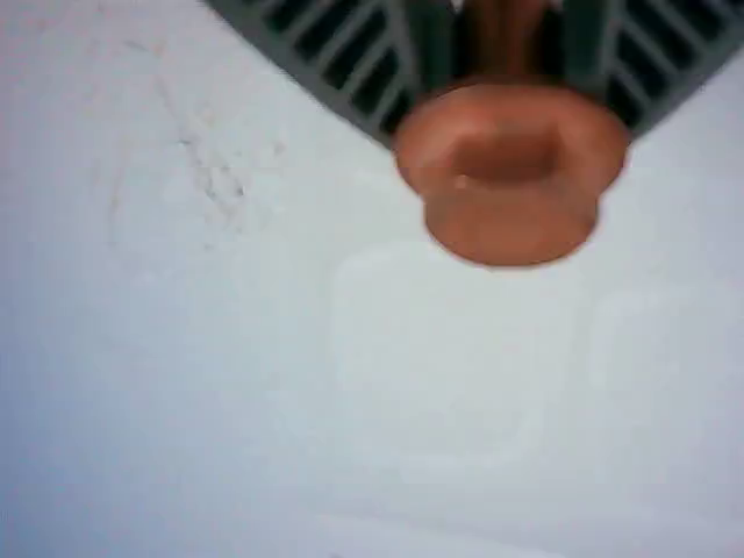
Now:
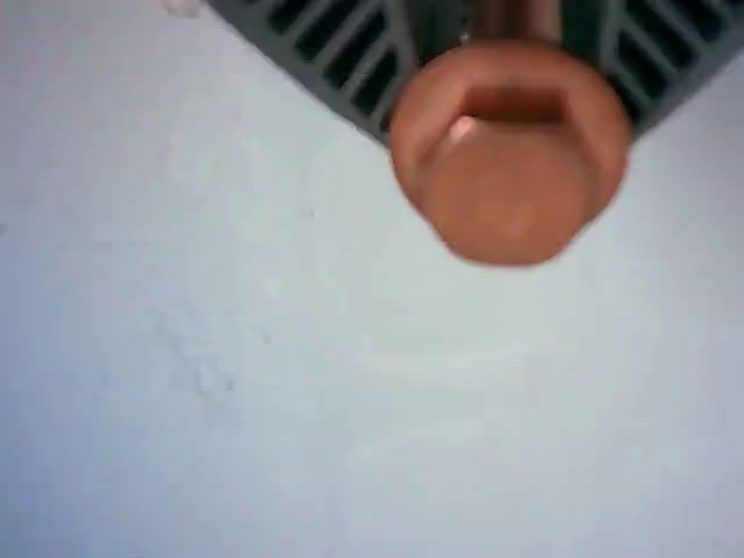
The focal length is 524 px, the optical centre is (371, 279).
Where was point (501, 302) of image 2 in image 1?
[499, 396]
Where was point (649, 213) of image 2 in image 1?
[650, 328]
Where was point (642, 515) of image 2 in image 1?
out of view
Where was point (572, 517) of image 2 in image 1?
out of view
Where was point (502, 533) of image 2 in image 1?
out of view
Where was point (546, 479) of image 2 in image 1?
out of view
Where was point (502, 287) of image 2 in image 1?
[502, 380]
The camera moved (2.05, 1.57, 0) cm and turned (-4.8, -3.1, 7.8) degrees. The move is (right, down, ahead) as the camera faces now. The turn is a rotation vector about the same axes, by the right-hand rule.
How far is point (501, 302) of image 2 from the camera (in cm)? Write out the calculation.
Match in image 1: (499, 396)
Lens distortion: small
Without the rotation = (499, 396) rotated by (4.8, 3.1, -7.8) degrees = (539, 332)
Shift in x = 539 - 501 = 38 px
Pixels from centre = 539 - 371 = 168 px
Depth = (focal length * move right - pixels from centre * move ahead) / shift = (524 * 2.05 - 168 * 0) / 38 = (1074.2 - 0) / 38 = 1074.2 / 38 = 28.3 cm
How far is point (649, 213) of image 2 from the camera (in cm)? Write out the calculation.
Match in image 1: (650, 328)
Lens distortion: small
Without the rotation = (650, 328) rotated by (4.8, 3.1, -7.8) degrees = (688, 244)
Shift in x = 688 - 649 = 39 px
Pixels from centre = 688 - 371 = 317 px
Depth = (focal length * move right - pixels from centre * move ahead) / shift = (524 * 2.05 - 317 * 0) / 39 = (1074.2 - 0) / 39 = 1074.2 / 39 = 27.5 cm
